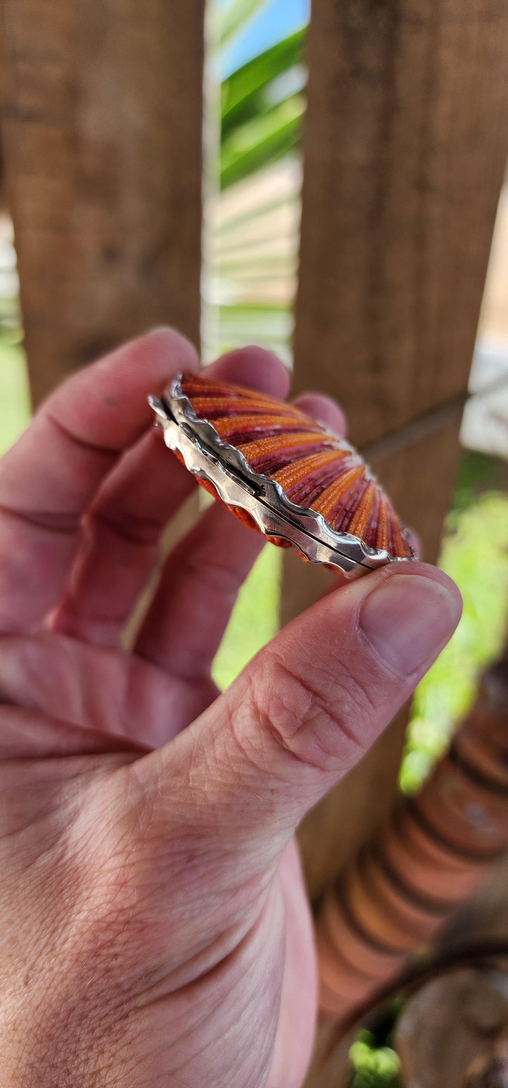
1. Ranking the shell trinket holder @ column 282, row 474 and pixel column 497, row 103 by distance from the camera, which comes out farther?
Pixel column 497, row 103.
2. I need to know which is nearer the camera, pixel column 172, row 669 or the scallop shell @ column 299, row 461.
The scallop shell @ column 299, row 461.
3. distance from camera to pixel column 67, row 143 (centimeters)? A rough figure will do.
21 centimeters.
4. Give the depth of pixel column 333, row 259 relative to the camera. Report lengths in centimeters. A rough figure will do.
22 centimeters.
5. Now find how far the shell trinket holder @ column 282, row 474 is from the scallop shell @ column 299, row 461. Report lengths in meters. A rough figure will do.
0.01 meters.
